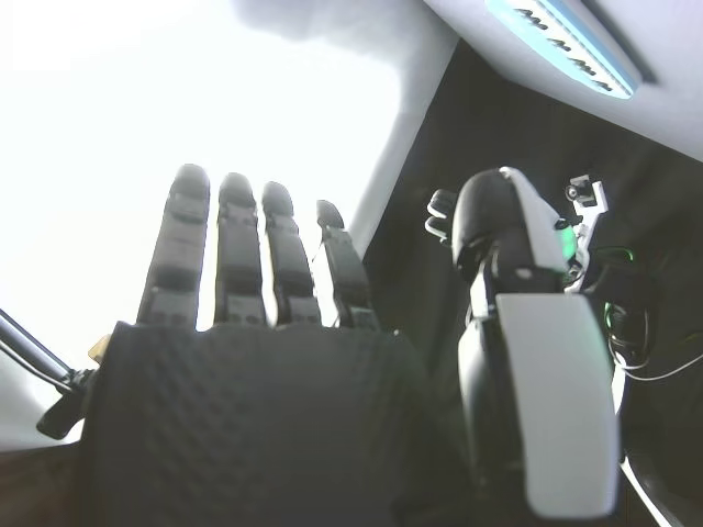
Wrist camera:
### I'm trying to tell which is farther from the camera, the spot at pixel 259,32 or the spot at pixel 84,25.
spot at pixel 259,32

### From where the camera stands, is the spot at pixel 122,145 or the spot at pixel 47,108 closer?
spot at pixel 47,108

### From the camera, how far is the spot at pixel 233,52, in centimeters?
52.1

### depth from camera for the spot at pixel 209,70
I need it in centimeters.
51.1

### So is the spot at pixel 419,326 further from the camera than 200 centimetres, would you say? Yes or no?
No.

